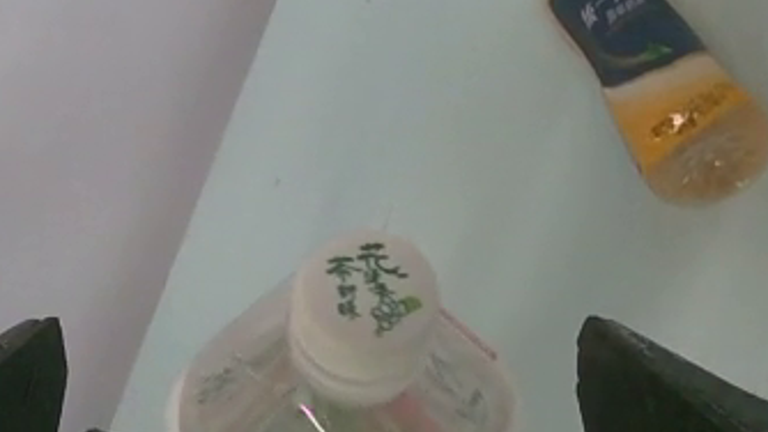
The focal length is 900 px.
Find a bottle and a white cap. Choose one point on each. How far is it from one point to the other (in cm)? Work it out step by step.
Bottle: pixel (700, 141), depth ≈ 43.3 cm
White cap: pixel (364, 297), depth ≈ 18.5 cm
Difference in the image plane ≈ 18.3 cm
Depth difference = 43.3 - 18.5 = 24.8 cm
Total distance = sqrt(difference in the image plane^2 + depth difference^2) = sqrt(18.3^2 + 24.8^2) = 30.8 cm
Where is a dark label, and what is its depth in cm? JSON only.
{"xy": [615, 10], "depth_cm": 49.5}
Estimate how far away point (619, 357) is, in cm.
12.7
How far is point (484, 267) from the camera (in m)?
0.574
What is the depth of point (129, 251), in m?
0.867
